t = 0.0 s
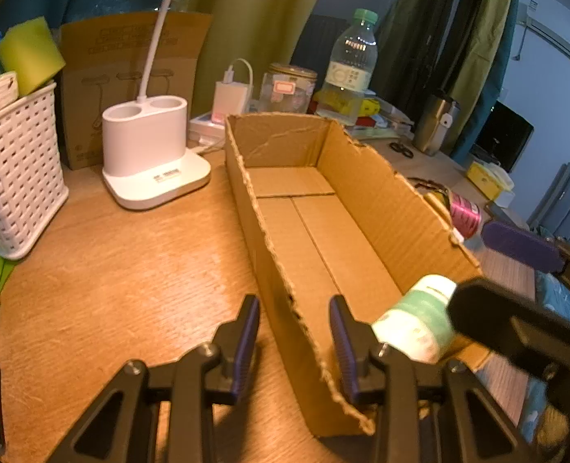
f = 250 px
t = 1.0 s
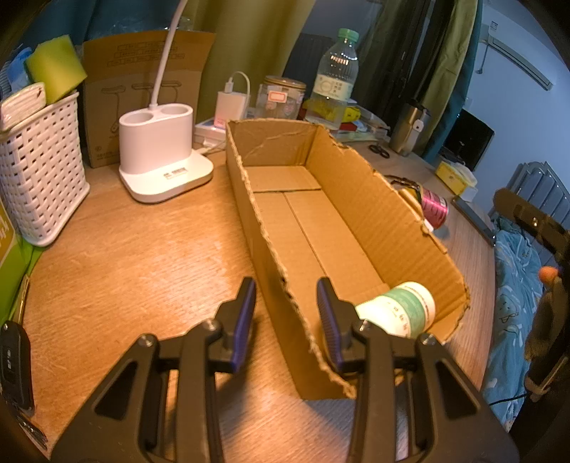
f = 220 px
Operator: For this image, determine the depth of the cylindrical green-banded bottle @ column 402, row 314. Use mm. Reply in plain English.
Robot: About 108 millimeters from the camera.
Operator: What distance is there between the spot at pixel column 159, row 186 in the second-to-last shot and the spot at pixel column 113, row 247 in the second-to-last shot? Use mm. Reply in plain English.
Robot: My estimate is 72 millimeters.
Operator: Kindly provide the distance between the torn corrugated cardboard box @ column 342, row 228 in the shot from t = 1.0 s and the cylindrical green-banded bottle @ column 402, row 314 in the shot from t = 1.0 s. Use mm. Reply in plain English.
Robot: Around 128 millimeters.
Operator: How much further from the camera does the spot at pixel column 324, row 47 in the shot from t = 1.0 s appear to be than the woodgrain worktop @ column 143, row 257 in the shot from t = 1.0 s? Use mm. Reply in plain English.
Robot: Around 348 millimeters, I think.
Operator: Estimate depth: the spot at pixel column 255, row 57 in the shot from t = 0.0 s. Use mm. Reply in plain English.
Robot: I'd say 359 millimeters.
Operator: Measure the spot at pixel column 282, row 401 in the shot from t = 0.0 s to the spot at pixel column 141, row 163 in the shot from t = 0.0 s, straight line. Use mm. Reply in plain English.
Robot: About 226 millimeters apart.
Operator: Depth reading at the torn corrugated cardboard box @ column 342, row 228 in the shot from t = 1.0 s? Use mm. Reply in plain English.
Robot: 224 millimeters from the camera.
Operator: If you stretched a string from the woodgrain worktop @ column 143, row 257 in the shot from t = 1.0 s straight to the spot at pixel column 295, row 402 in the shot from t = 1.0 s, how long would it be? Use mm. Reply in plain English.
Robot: About 152 millimeters apart.
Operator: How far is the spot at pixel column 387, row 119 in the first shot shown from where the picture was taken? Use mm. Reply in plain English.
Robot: About 564 millimeters from the camera.
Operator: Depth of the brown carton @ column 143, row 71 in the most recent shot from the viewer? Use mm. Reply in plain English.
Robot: About 161 millimeters.
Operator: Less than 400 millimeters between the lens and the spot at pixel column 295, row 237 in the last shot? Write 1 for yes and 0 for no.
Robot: 1
